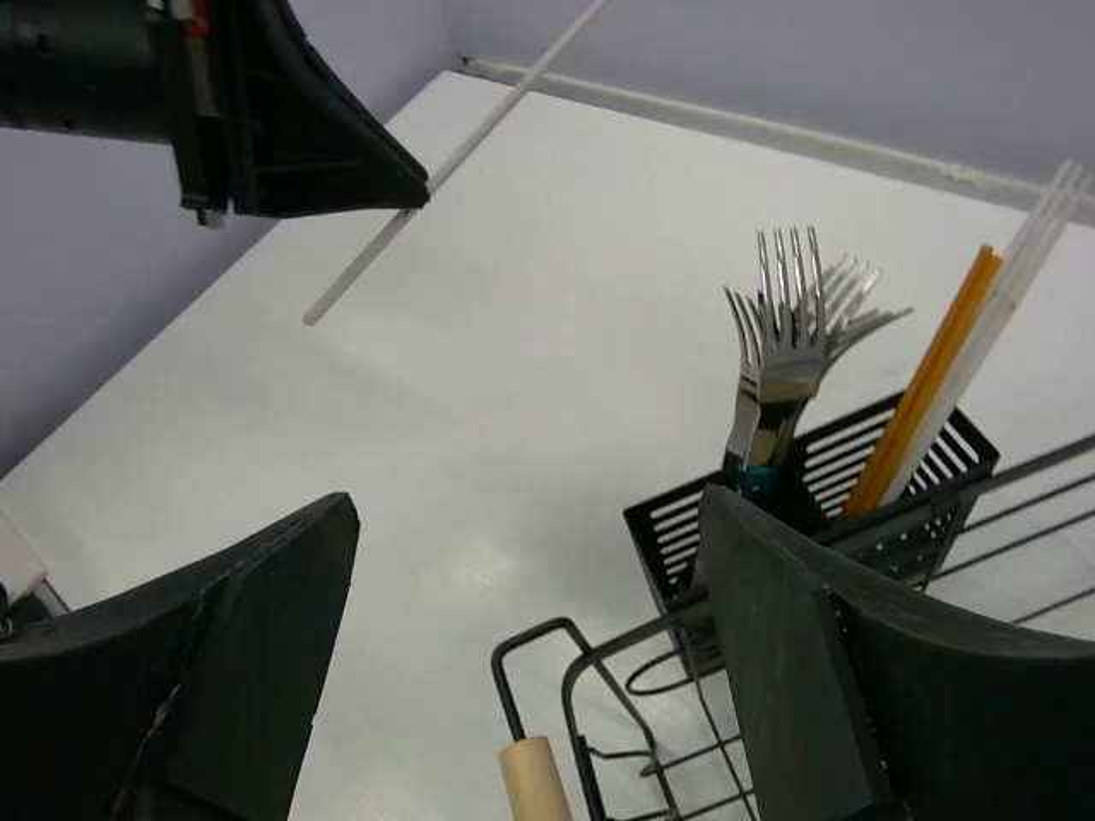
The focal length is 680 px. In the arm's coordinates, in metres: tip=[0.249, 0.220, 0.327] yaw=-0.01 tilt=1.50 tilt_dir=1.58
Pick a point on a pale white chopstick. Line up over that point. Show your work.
Pale white chopstick: at (1032, 243)
Going straight down, the gripper lands at: (667, 749)
Offset right in the image ≈ 0.174 m
Offset up in the image ≈ 0.129 m
Image right, in the arm's axes = (cos(yaw), sin(yaw)) = (cos(-0.01), sin(-0.01)) = (1.000, -0.010)
Image up, in the arm's axes = (-sin(yaw), cos(yaw)) = (0.010, 1.000)
Move = offset right * image right + offset up * image up = 0.174 * (1.000, -0.010) + 0.129 * (0.010, 1.000) = (0.175, 0.127) m
Target = tip + move = (0.249, 0.220) + (0.175, 0.127) = (0.424, 0.347) m
Length of the move = sqrt(0.175^2 + 0.127^2) = 0.216 m
Already lined up (within 0.02 m)? 0.216 >= 0.02, so no
